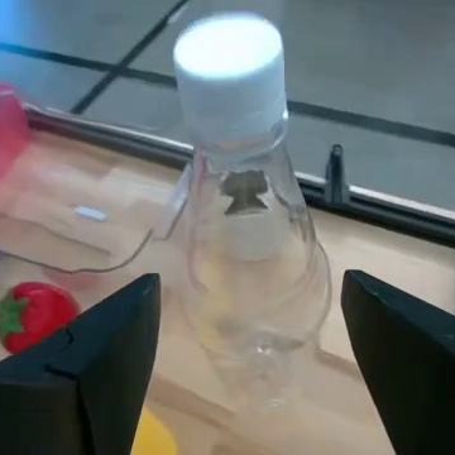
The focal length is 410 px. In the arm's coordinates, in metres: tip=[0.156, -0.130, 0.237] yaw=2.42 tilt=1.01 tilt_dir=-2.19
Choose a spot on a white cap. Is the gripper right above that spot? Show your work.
White cap: at (228, 49)
Where the gripper would land: (288, 447)
Gap right in the picture ≈ -0.003 m
Gap up in the picture ≈ 0.051 m
Picture right, in the arm's axes = (cos(yaw), sin(yaw)) = (cos(2.42), sin(2.42)) = (-0.751, 0.661)
Picture up, in the arm's axes = (-sin(yaw), cos(yaw)) = (-0.661, -0.751)
Move = gap right * picture right + gap up * picture up = -0.003 * (-0.751, 0.661) + 0.051 * (-0.661, -0.751) = (-0.031, -0.040) m
Goal = tip + move = (0.156, -0.130) + (-0.031, -0.040) = (0.125, -0.170) m
Length of the move = sqrt((-0.031)^2 + (-0.040)^2) = 0.051 m
Lined up (within 0.02 m)? 0.051 >= 0.02, so no
